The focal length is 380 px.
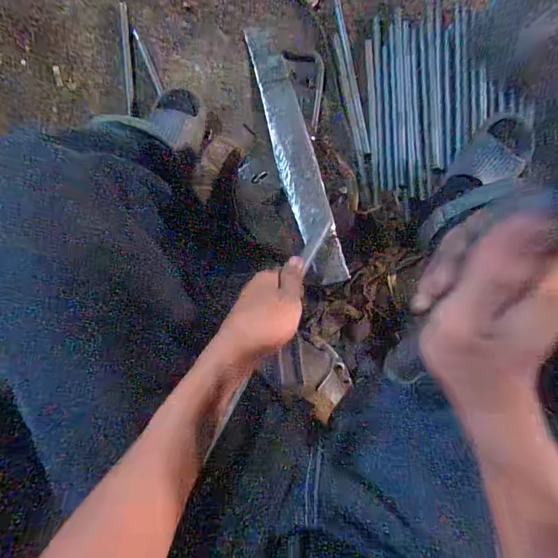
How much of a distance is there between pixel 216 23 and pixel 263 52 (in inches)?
16.22

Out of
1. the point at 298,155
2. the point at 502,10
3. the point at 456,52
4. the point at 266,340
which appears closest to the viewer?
the point at 266,340

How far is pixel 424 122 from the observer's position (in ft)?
2.46

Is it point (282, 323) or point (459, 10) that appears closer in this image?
point (282, 323)

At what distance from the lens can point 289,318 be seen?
0.35 meters

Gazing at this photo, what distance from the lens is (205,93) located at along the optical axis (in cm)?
75.6

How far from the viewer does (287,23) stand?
2.480ft

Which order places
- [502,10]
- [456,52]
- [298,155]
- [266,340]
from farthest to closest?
[456,52]
[502,10]
[298,155]
[266,340]

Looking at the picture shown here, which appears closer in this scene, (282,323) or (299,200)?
(282,323)

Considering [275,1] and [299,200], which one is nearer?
[299,200]

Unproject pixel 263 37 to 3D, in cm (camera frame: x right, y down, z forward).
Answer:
(-1.8, -27.2, 42.8)

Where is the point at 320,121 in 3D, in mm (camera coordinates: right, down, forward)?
(83, -317, 765)

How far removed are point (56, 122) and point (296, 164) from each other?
30.5cm

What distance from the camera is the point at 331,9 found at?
0.75 metres

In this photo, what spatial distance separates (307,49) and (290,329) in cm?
65.1

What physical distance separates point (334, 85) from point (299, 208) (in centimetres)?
45.4

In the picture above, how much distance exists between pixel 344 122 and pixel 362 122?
0.04 metres

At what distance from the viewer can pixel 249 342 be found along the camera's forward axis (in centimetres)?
32.1

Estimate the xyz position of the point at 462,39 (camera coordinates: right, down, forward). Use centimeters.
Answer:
(33.9, -44.2, 70.1)

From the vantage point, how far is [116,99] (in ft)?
2.42

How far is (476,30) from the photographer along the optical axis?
68.5cm

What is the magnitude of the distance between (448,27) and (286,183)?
0.55m

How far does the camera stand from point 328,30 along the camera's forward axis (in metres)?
0.75
